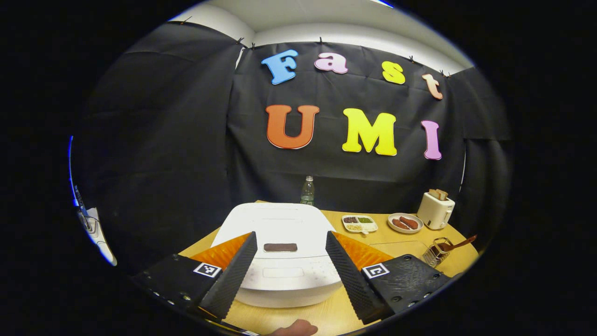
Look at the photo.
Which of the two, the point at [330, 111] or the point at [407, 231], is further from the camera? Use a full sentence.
Seen from the camera, of the point at [330, 111] and the point at [407, 231] the further one is the point at [330, 111].

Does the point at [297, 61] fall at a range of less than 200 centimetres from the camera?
Yes.

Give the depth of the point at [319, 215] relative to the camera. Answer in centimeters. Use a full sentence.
The distance from the camera to the point at [319, 215] is 32.9 centimetres.

